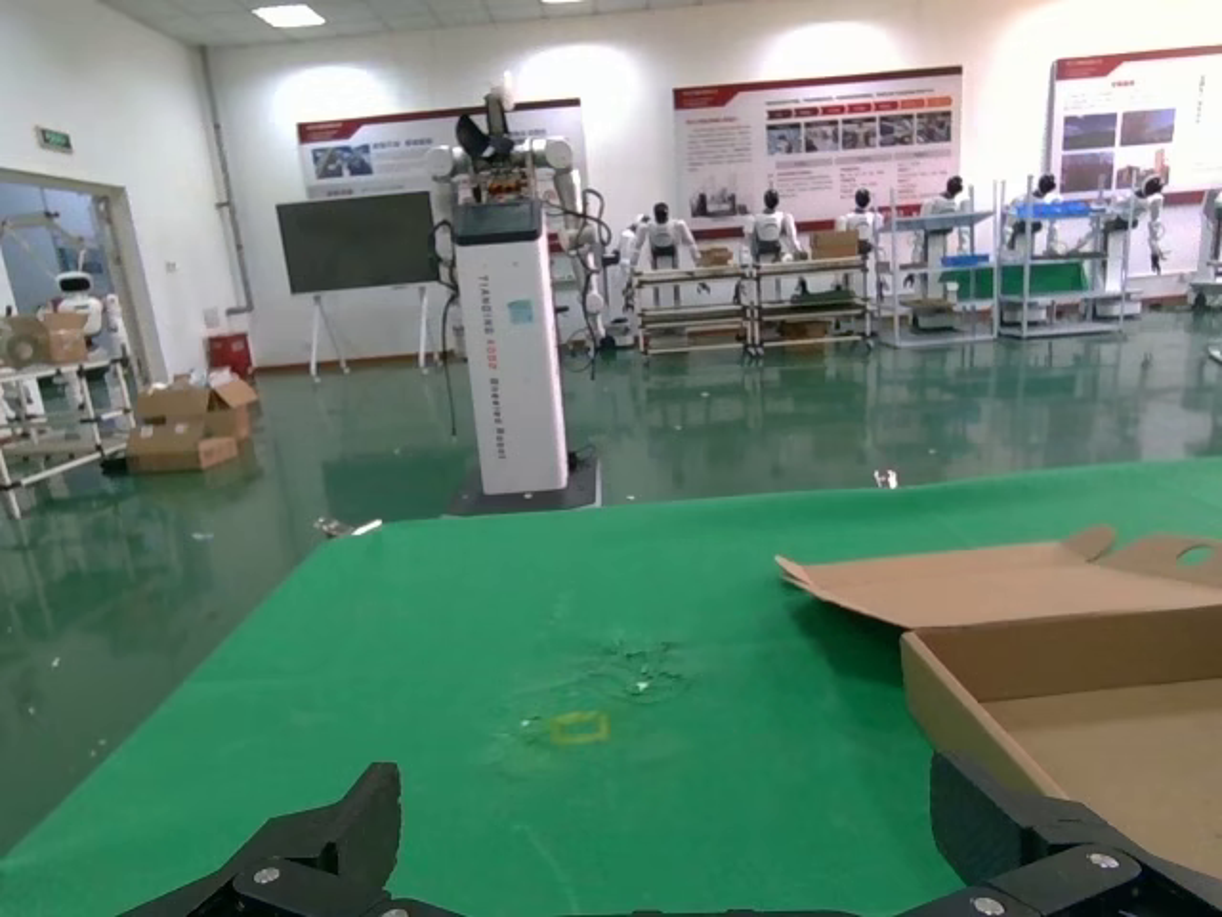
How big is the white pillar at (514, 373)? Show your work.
Actual size ~ 108.6 cm
Edge pixels: (496, 203), (527, 492)
Size in the image = sqrt((527 - 496)**2 + (492 - 203)**2) = 291 px
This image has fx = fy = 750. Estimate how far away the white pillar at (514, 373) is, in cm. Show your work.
Distance = focal length * actual size / size in the image = 750 * 108.6 / 291 = 279.9 cm
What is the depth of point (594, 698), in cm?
54.6
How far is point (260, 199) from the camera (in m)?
6.753
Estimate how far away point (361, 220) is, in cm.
637.6
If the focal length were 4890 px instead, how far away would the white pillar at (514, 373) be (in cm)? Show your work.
Distance = focal length * actual size / size in the image = 4890 * 108.6 / 291 = 1824.9 cm
